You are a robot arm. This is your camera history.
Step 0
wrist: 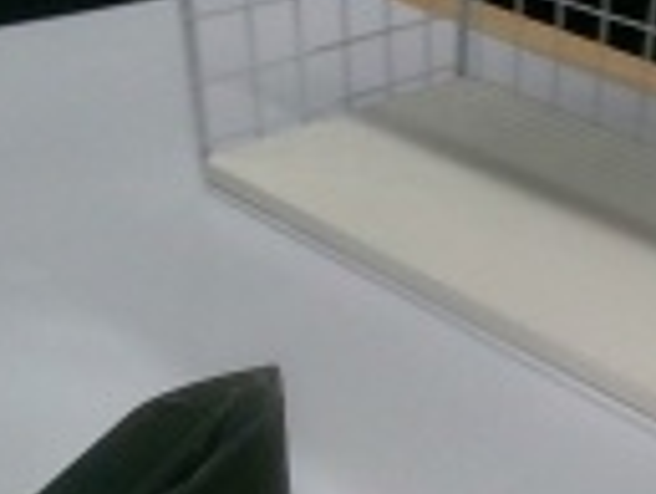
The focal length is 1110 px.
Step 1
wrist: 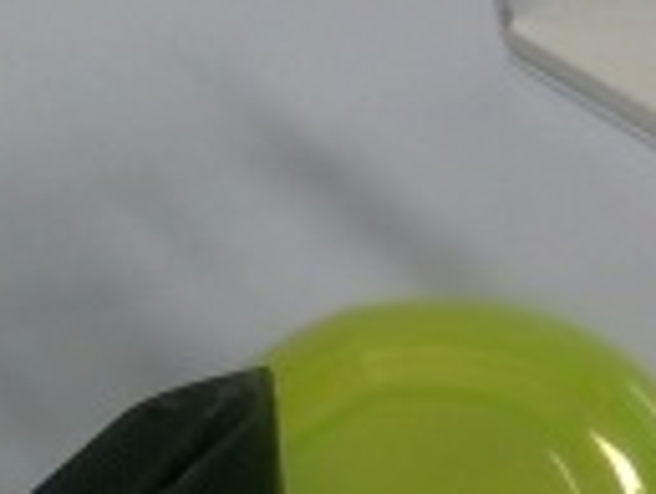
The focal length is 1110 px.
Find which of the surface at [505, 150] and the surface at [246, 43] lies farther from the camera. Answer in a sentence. The surface at [246, 43], it's more distant.
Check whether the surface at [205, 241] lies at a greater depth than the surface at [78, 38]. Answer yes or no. No
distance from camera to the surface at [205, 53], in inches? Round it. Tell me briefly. 17 in from the camera.
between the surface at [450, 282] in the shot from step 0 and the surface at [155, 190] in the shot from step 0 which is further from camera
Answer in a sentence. The surface at [155, 190] in the shot from step 0 is further.
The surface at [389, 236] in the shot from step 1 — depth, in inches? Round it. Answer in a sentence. It's about 13 in away.
